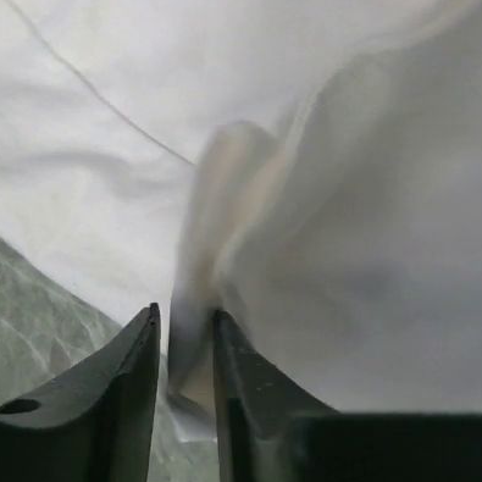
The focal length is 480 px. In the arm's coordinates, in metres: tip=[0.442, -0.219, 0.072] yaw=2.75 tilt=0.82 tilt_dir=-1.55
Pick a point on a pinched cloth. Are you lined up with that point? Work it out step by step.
Pinched cloth: pixel (189, 333)
Spot straight below the gripper: (186, 320)
Offset right in the picture ~ 0.002 m
Offset up in the picture ~ -0.004 m
Picture right, in the arm's axes = (cos(yaw), sin(yaw)) = (cos(2.75), sin(2.75)) = (-0.924, 0.382)
Picture up, in the arm's axes = (-sin(yaw), cos(yaw)) = (-0.382, -0.924)
Move = offset right * picture right + offset up * picture up = 0.002 * (-0.924, 0.382) + (-0.004) * (-0.382, -0.924) = (0.000, 0.004) m
New position = tip + move = (0.442, -0.219) + (0.000, 0.004) = (0.442, -0.215) m
Distance to move = sqrt(0.000**2 + 0.004**2) = 0.004 m
Lined up (within 0.02 m)? 0.004 < 0.02, so yes
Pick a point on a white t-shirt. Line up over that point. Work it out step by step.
White t-shirt: pixel (330, 212)
Spot straight below the gripper: (186, 320)
Offset right in the picture ~ 0.035 m
Offset up in the picture ~ 0.033 m
Picture right, in the arm's axes = (cos(yaw), sin(yaw)) = (cos(2.75), sin(2.75)) = (-0.924, 0.382)
Picture up, in the arm's axes = (-sin(yaw), cos(yaw)) = (-0.382, -0.924)
Move = offset right * picture right + offset up * picture up = 0.035 * (-0.924, 0.382) + 0.033 * (-0.382, -0.924) = (-0.045, -0.017) m
New position = tip + move = (0.442, -0.219) + (-0.045, -0.017) = (0.397, -0.236) m
Distance to move = sqrt((-0.045)**2 + (-0.017)**2) = 0.048 m
Already lined up (within 0.02 m)? 0.048 >= 0.02, so no
